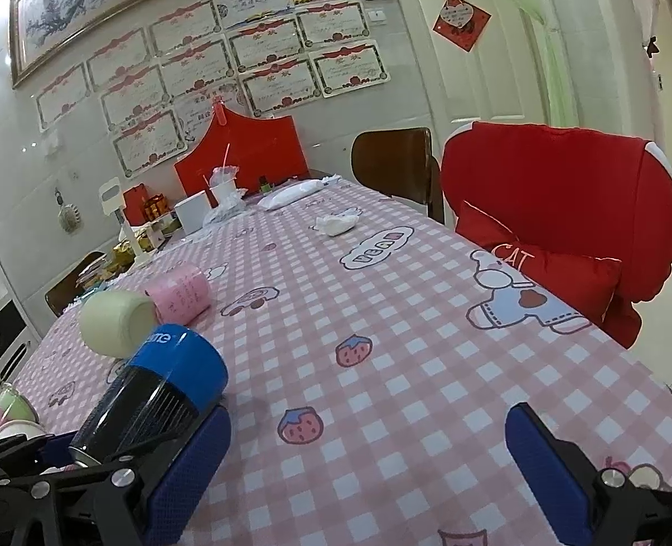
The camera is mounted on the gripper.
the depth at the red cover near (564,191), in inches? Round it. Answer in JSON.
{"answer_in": 15}
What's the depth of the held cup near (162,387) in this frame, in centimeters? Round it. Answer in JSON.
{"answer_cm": 17}
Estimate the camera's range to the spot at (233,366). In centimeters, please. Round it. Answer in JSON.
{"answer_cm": 26}
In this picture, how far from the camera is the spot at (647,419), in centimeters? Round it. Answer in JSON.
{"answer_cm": 10}
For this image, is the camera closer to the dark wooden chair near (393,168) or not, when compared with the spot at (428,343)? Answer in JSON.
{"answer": false}
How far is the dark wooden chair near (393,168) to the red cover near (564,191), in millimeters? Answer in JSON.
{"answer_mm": 474}
